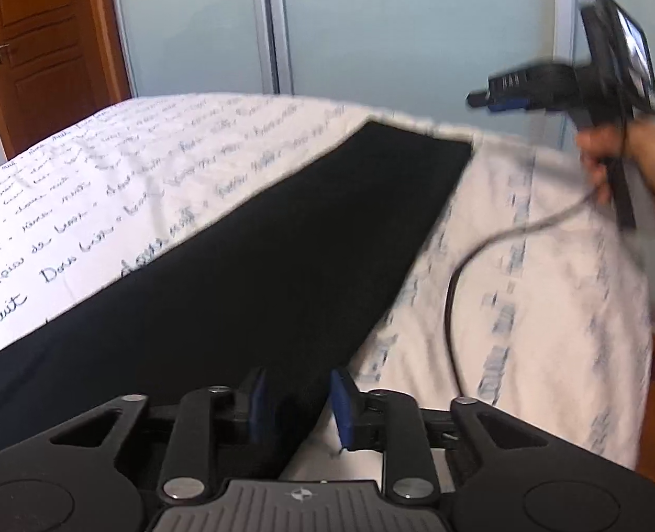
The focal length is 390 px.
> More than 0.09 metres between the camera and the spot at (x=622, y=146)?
yes
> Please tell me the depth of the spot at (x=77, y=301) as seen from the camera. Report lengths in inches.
9.4
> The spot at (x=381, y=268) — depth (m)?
0.248
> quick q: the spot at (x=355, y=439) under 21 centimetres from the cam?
yes
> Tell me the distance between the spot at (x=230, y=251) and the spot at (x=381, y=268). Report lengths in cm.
10.4
